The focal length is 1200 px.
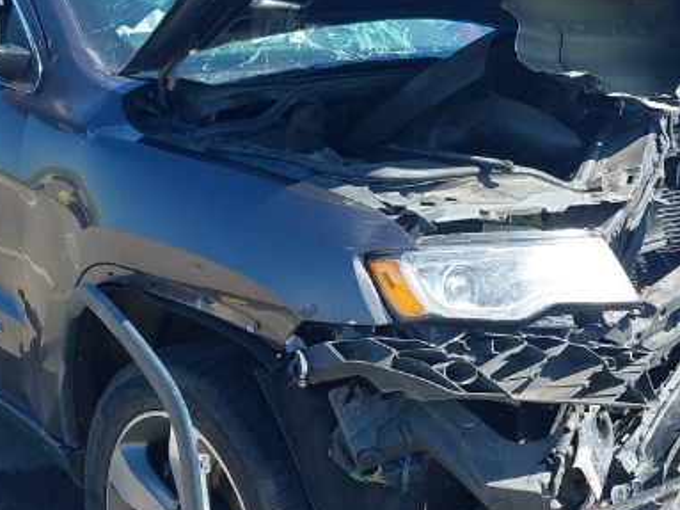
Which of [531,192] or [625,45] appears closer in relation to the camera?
[531,192]

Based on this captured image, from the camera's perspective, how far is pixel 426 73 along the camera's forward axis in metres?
3.35

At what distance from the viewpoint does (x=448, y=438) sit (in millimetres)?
2241

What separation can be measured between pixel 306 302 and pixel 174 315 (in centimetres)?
67

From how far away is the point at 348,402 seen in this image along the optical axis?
2282 millimetres

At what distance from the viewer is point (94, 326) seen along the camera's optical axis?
9.90 feet

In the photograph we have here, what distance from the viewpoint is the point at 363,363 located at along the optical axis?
87.0 inches

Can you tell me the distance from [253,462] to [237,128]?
2.91 feet

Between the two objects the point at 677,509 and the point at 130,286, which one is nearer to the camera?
the point at 677,509

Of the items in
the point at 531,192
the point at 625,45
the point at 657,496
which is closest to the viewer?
the point at 657,496

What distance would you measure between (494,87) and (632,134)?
1.41ft

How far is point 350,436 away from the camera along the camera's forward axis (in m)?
2.25

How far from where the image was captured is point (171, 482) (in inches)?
112

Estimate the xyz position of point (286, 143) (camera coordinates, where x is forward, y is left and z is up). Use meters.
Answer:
(3.03, 0.13, 0.28)

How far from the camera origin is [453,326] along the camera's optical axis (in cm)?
231

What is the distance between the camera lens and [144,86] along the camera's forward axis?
3036mm

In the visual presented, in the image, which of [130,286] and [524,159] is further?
[524,159]

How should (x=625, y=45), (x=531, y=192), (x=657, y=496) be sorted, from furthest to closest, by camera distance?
(x=625, y=45) → (x=531, y=192) → (x=657, y=496)

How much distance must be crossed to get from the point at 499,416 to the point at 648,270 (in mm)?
934

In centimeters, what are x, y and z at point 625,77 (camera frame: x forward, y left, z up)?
(330, -77, 48)

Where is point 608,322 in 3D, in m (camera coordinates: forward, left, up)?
(2.47, -0.54, -0.14)

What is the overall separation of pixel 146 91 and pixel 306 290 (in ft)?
3.02

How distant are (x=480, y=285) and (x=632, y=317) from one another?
0.36 meters
